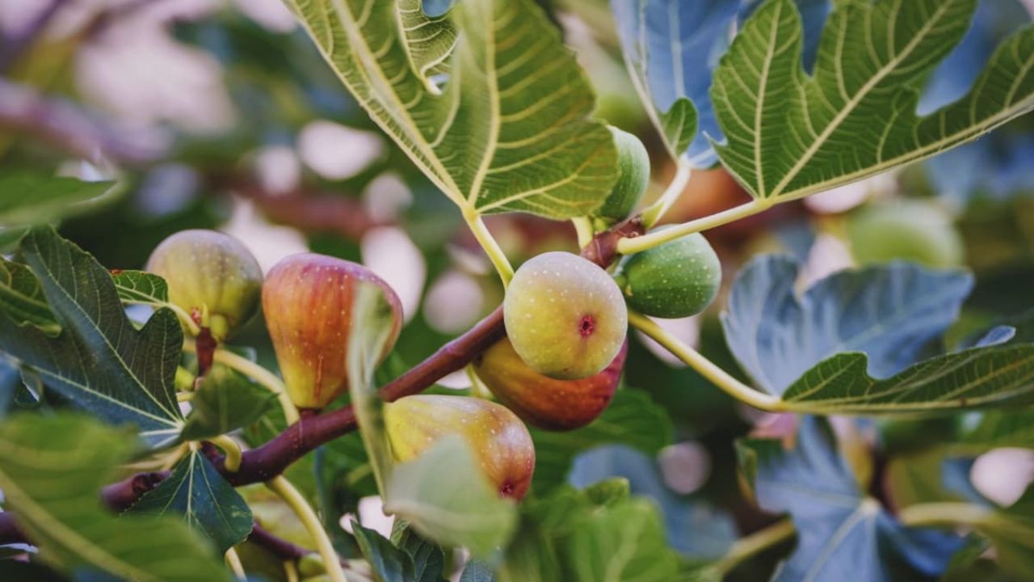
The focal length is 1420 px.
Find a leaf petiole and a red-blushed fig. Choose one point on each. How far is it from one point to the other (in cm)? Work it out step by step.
Leaf petiole: pixel (705, 367), depth ≈ 48.9 cm
Red-blushed fig: pixel (317, 321), depth ≈ 47.9 cm
Gap across the image ≈ 13.3 cm
Depth gap = 48.9 - 47.9 = 1.0 cm
Straight-line distance = √(gap across the image² + depth gap²) = √(13.3² + 1.0²) = 13.3 cm
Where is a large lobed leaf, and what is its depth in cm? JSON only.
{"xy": [835, 317], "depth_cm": 63.3}
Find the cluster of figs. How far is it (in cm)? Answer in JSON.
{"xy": [515, 369], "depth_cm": 48.6}
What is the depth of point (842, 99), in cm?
46.1
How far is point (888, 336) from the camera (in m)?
0.638
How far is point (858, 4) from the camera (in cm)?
44.4
